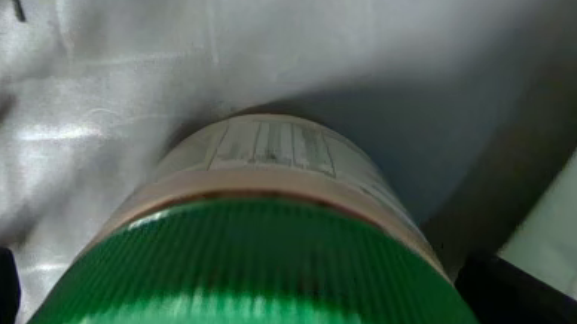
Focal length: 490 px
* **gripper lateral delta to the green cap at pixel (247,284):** Right 0.3 centimetres
